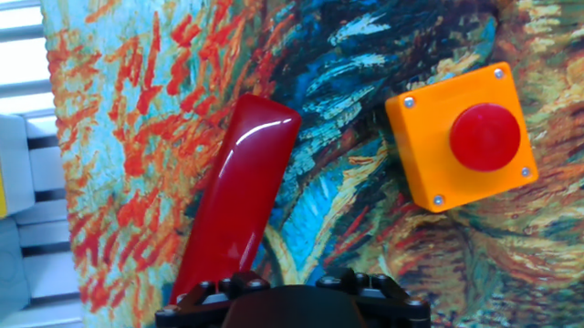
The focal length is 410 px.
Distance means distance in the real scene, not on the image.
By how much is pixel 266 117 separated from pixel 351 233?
11.4cm

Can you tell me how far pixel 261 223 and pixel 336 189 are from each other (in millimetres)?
69

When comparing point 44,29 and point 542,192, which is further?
point 542,192

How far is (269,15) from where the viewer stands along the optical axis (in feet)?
1.013

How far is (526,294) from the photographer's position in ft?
1.094

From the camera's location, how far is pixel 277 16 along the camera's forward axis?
30.9 cm

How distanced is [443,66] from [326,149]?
111 mm

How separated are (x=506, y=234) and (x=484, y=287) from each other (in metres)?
0.046

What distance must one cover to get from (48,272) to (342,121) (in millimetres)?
253

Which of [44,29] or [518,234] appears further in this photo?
[518,234]

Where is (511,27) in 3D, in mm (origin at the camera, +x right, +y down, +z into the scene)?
(165, -109, 317)

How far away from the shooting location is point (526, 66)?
0.320m

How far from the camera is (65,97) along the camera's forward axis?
0.306 meters

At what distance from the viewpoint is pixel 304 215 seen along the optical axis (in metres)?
0.322

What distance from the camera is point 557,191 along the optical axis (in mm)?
328

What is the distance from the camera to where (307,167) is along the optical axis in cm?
31.9

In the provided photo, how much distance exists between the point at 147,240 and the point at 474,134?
9.56 inches

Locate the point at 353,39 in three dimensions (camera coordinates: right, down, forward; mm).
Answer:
(44, -99, 312)

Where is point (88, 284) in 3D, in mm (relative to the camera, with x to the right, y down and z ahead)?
(-159, 88, 318)

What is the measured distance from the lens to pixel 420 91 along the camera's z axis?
0.255 m
